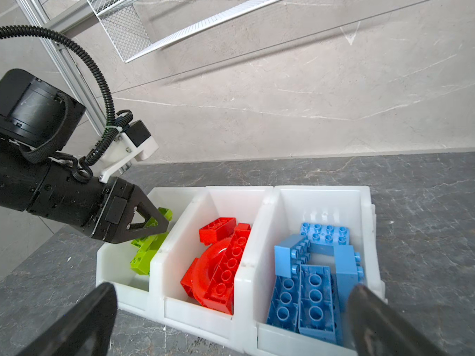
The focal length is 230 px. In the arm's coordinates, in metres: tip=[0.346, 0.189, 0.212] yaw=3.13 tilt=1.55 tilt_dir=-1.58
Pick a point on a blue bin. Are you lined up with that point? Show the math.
Blue bin: pixel (322, 192)
Where the gripper would land if lowered straight down: below the picture
Error right in the picture ≈ 0.088 m
Error up in the picture ≈ 0.189 m
Picture right, in the arm's axes = (cos(yaw), sin(yaw)) = (cos(3.13), sin(3.13)) = (-1.000, 0.012)
Picture up, in the arm's axes = (-sin(yaw), cos(yaw)) = (-0.012, -1.000)
Move = error right × picture right + error up × picture up = 0.088 × (-1.000, 0.012) + 0.189 × (-0.012, -1.000) = (-0.090, -0.188) m
New position = tip + move = (0.346, 0.189) + (-0.090, -0.188) = (0.256, 0.001) m
Distance to move = √((-0.090)² + (-0.188)²) = 0.208 m
Lined up (within 0.02 m)? 0.208 ≥ 0.02, so no
